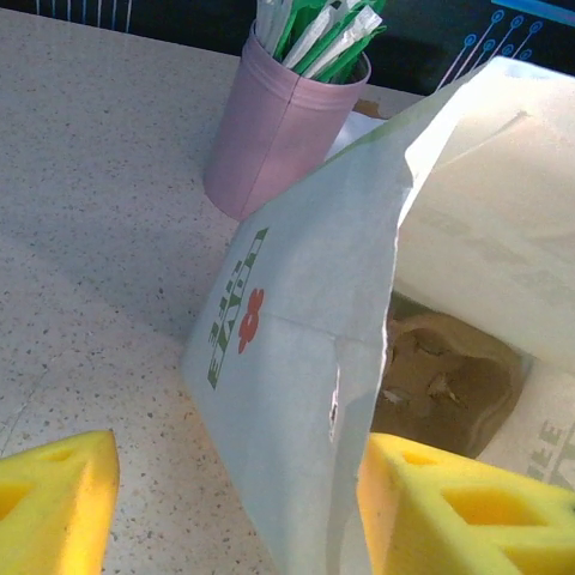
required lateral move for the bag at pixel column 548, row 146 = right
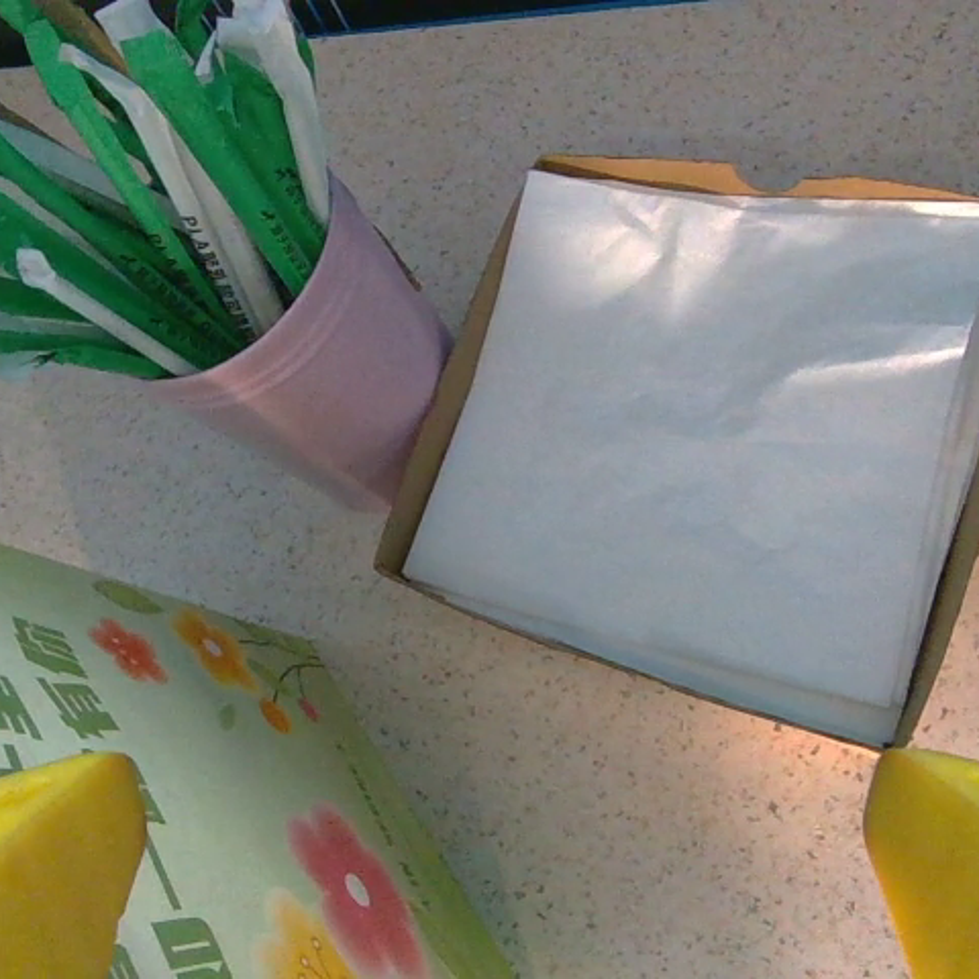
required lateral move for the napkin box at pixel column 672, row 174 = right
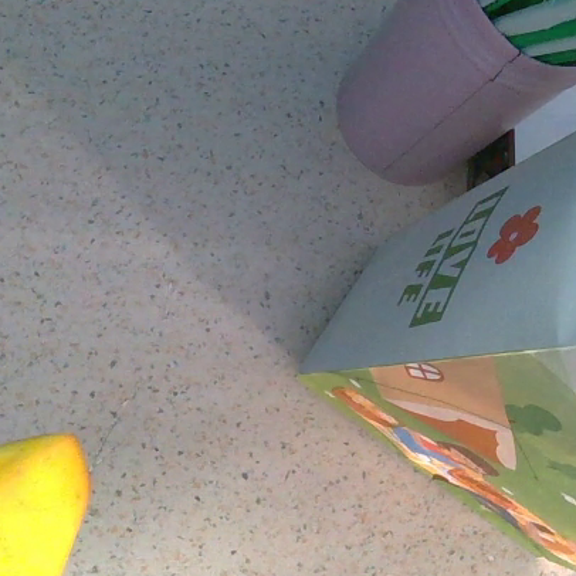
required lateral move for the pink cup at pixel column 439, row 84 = right
